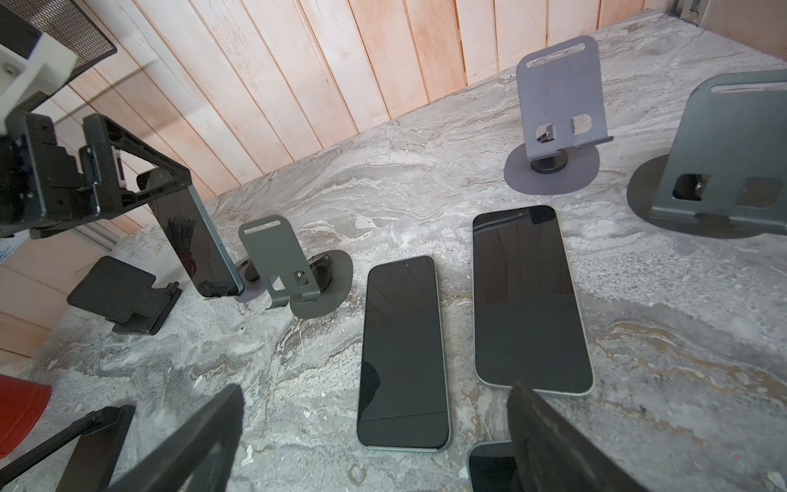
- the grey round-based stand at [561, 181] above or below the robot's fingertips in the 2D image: above
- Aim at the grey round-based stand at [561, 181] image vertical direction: up
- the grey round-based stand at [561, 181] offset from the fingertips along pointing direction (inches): 7.9
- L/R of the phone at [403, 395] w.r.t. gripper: right
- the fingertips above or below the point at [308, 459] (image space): above
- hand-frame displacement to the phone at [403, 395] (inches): 0.9 to the right; 4.1 down; 3.0 forward
